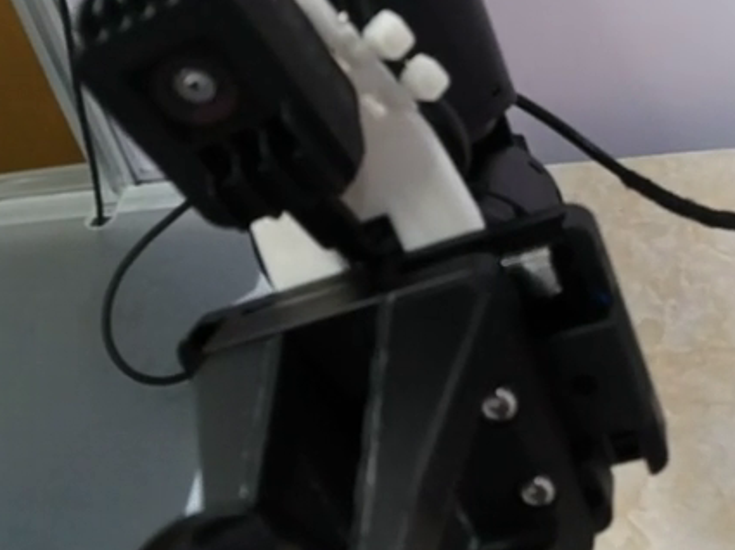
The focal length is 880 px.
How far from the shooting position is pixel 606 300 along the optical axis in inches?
6.77

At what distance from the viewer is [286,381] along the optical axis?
0.555 feet

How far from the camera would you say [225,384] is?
17.2 cm

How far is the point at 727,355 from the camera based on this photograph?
19.55 inches

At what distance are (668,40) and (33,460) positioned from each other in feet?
1.789

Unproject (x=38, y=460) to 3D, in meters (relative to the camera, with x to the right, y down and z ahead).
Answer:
(-0.216, 0.123, 0.560)

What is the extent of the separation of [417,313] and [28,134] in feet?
4.753

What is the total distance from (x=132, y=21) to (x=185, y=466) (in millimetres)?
429

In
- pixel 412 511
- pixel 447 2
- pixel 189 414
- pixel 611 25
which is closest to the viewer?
pixel 412 511

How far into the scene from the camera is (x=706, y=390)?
483mm

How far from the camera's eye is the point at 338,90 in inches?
6.09

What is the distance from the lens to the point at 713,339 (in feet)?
1.664

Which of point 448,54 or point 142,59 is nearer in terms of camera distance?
point 142,59

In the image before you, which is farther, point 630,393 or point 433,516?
point 630,393

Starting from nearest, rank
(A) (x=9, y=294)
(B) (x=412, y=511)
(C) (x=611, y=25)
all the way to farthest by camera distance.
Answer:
(B) (x=412, y=511) < (C) (x=611, y=25) < (A) (x=9, y=294)

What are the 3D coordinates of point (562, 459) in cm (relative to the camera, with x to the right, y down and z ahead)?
(3.8, 3.6, 16.7)

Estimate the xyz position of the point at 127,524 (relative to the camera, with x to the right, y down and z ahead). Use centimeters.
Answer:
(-14.2, 14.7, 50.5)

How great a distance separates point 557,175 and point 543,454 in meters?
0.520

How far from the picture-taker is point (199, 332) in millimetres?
206

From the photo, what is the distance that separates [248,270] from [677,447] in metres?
0.339

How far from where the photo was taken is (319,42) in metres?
0.154

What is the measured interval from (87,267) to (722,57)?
533mm

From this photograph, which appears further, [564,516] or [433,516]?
[564,516]
